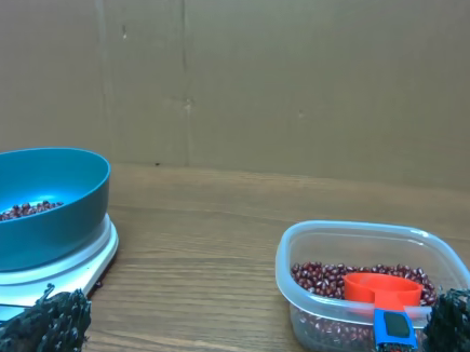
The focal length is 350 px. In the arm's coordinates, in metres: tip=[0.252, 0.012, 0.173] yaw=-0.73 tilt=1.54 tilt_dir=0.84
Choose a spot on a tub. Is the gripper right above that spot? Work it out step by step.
Tub: at (325, 328)
Where the gripper would land: below the picture
Error right in the picture ~ 0.058 m
Error up in the picture ~ 0.129 m
Picture right, in the arm's axes = (cos(yaw), sin(yaw)) = (cos(-0.73), sin(-0.73)) = (0.745, -0.667)
Picture up, in the arm's axes = (-sin(yaw), cos(yaw)) = (0.667, 0.745)
Move = error right * picture right + error up * picture up = 0.058 * (0.745, -0.667) + 0.129 * (0.667, 0.745) = (0.129, 0.057) m
Goal = tip + move = (0.252, 0.012) + (0.129, 0.057) = (0.381, 0.069) m
Distance to move = sqrt(0.129**2 + 0.057**2) = 0.141 m
Lined up (within 0.02 m)? 0.141 >= 0.02, so no
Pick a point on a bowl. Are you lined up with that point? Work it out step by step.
Bowl: at (14, 206)
Where the gripper would land: below the picture
Error right in the picture ~ -0.277 m
Error up in the picture ~ 0.275 m
Picture right, in the arm's axes = (cos(yaw), sin(yaw)) = (cos(-0.73), sin(-0.73)) = (0.745, -0.667)
Picture up, in the arm's axes = (-sin(yaw), cos(yaw)) = (0.667, 0.745)
Move = error right * picture right + error up * picture up = -0.277 * (0.745, -0.667) + 0.275 * (0.667, 0.745) = (-0.023, 0.390) m
Goal = tip + move = (0.252, 0.012) + (-0.023, 0.390) = (0.229, 0.402) m
Distance to move = sqrt((-0.023)**2 + 0.390**2) = 0.391 m
Lined up (within 0.02 m)? 0.391 >= 0.02, so no
